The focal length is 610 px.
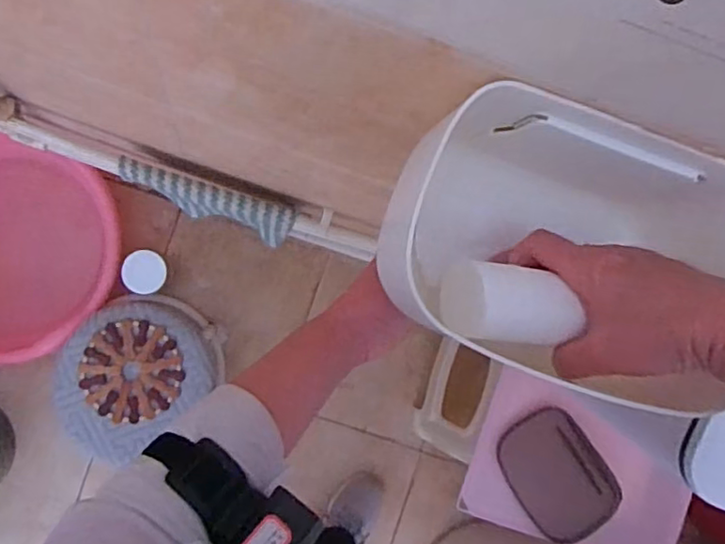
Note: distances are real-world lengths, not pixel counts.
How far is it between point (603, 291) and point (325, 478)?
2.970 feet

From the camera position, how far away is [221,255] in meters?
1.13

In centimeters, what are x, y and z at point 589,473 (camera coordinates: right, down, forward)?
(32.2, 29.2, 95.8)

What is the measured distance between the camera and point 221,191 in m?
0.78

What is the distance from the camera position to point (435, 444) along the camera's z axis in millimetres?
1170

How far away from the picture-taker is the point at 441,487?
1.21m

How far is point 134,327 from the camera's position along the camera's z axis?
2.968 feet

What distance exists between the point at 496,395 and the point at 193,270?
0.57 m

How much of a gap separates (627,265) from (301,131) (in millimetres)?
267

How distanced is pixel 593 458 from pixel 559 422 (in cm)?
7.1

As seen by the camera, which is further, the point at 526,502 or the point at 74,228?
the point at 74,228

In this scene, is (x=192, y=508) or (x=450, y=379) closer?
(x=192, y=508)

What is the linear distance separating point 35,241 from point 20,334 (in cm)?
19.8

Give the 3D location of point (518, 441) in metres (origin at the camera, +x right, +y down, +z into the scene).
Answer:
(0.221, 0.246, 0.941)

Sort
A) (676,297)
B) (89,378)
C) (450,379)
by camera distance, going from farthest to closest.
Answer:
(450,379) > (89,378) > (676,297)

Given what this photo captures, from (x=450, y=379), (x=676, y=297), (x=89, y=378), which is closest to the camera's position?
(x=676, y=297)

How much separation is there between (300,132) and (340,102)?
9.8 cm

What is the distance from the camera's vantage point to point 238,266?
113.0 cm

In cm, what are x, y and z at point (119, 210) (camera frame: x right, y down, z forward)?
(-44.1, -11.1, 105.1)

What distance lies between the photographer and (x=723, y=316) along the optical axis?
0.30 meters

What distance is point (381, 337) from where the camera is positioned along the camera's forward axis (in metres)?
0.44

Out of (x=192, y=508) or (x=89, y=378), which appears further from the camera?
(x=89, y=378)

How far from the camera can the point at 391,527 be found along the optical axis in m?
1.19
